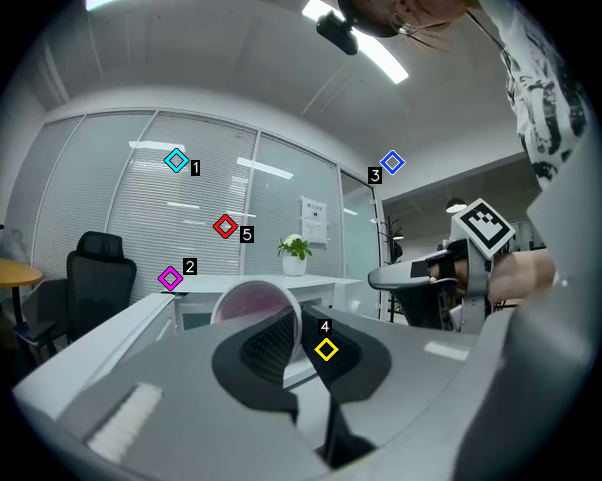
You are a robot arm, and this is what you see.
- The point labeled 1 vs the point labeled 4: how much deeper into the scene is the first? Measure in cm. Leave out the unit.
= 75.3
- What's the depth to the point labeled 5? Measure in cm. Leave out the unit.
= 99.1
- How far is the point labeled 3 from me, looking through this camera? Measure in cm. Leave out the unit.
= 210.6
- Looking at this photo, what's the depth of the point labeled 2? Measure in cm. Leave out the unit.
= 74.1
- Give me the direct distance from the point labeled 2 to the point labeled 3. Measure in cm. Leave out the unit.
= 334.0
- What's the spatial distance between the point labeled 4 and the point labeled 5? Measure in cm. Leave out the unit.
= 108.0
